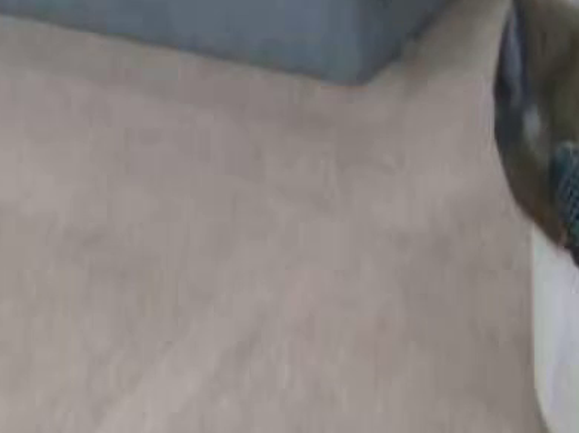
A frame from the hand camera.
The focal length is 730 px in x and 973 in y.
**Question:** Find the depth of the surface at (233,371). (in centimetres)
**Answer:** 58.6 centimeters

**Question:** Find the depth of the surface at (103,285). (in centimetres)
**Answer:** 67.9 centimeters

**Question:** Find the depth of the surface at (453,6). (in centimetres)
**Answer:** 113.6 centimeters

**Question:** Find the depth of the surface at (322,386). (in centimetres)
**Answer:** 57.3 centimeters

